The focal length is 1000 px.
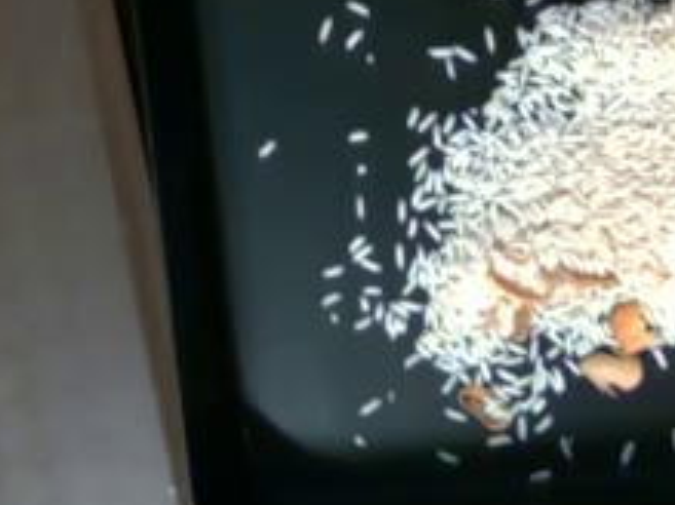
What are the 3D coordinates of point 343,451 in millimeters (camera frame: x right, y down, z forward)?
(1, 58, 296)

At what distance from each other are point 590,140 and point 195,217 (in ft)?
0.372

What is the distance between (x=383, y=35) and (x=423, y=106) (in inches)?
0.93

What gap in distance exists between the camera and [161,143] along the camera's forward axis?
10.73 inches

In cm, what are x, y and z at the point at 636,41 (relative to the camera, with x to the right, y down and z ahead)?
(8.3, -5.9, 28.5)

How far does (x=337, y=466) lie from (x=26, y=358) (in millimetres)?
99

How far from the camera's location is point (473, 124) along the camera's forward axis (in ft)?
0.946

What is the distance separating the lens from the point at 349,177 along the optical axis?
0.956 ft

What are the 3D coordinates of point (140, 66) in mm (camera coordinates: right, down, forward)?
(-53, -50, 265)

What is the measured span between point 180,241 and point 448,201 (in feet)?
0.253

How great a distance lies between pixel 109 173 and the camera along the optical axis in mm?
294

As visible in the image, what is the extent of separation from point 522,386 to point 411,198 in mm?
62

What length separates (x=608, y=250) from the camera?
287 millimetres

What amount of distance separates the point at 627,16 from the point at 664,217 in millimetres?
57

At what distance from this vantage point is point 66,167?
0.968 ft

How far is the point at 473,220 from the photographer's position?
11.39 inches

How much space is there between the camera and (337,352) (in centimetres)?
29.4

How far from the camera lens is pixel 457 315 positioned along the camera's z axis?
29.1 centimetres
